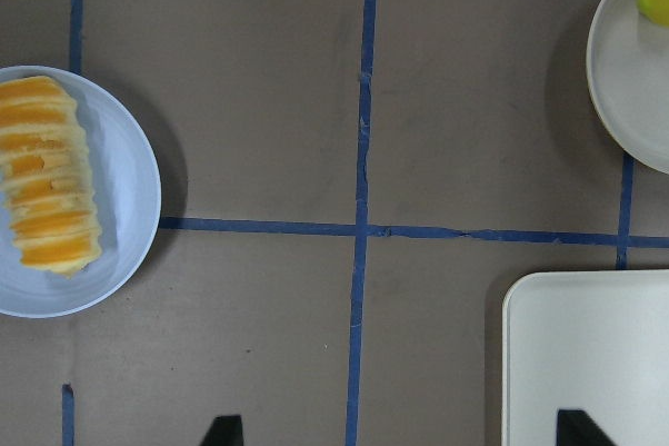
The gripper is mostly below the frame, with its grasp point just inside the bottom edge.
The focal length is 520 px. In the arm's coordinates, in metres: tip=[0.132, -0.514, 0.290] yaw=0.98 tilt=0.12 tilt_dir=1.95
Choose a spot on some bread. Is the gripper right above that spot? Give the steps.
Bread: at (46, 169)
Going straight down, the gripper lands at: (351, 303)
Error right in the picture ≈ -0.232 m
Error up in the picture ≈ 0.116 m
Picture right, in the arm's axes = (cos(yaw), sin(yaw)) = (cos(0.98), sin(0.98)) = (0.557, 0.830)
Picture up, in the arm's axes = (-sin(yaw), cos(yaw)) = (-0.830, 0.557)
Move = error right * picture right + error up * picture up = -0.232 * (0.557, 0.830) + 0.116 * (-0.830, 0.557) = (-0.226, -0.128) m
Target = tip + move = (0.132, -0.514) + (-0.226, -0.128) = (-0.094, -0.642) m
Distance to move = sqrt((-0.226)^2 + (-0.128)^2) = 0.260 m
Lined up (within 0.02 m)? 0.260 >= 0.02, so no
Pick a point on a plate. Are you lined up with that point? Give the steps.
Plate: at (127, 180)
Going straight down, the gripper lands at: (351, 303)
Error right in the picture ≈ -0.188 m
Error up in the picture ≈ 0.111 m
Picture right, in the arm's axes = (cos(yaw), sin(yaw)) = (cos(0.98), sin(0.98)) = (0.557, 0.830)
Picture up, in the arm's axes = (-sin(yaw), cos(yaw)) = (-0.830, 0.557)
Move = error right * picture right + error up * picture up = -0.188 * (0.557, 0.830) + 0.111 * (-0.830, 0.557) = (-0.197, -0.094) m
Target = tip + move = (0.132, -0.514) + (-0.197, -0.094) = (-0.065, -0.608) m
Distance to move = sqrt((-0.197)^2 + (-0.094)^2) = 0.218 m
Lined up (within 0.02 m)? 0.218 >= 0.02, so no
